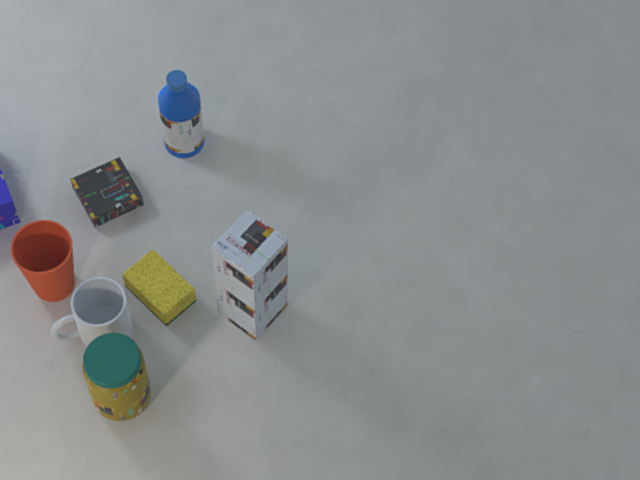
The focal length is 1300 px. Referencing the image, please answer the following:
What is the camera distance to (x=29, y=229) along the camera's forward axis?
5.974 ft

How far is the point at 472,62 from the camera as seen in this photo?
6.922ft

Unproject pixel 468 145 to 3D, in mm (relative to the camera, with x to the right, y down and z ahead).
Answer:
(233, -148, 2033)

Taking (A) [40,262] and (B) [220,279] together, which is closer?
(B) [220,279]

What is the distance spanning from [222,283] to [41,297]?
0.287 metres

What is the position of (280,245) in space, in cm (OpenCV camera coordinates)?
(-5.2, 0.7, 170.9)

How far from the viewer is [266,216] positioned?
196.2 cm

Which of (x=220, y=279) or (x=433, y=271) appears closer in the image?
(x=220, y=279)

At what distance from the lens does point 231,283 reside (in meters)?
1.756

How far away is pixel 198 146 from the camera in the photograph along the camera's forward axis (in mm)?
1999

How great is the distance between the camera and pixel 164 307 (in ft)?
6.045

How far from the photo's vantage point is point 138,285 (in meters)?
1.858

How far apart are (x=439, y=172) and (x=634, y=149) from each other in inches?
12.31

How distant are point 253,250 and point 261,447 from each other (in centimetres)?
28.5

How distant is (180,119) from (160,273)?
232mm

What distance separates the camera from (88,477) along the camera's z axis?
1.761 m

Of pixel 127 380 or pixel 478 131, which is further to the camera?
pixel 478 131
